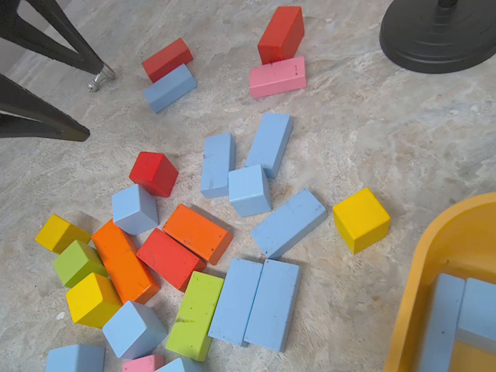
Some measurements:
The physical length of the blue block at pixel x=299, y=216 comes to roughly 6.0 centimeters.
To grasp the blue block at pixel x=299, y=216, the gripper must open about 3.1 centimeters.
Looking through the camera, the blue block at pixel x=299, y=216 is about 24.9 centimeters away.
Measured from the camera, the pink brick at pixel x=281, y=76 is 32.3 centimeters away.
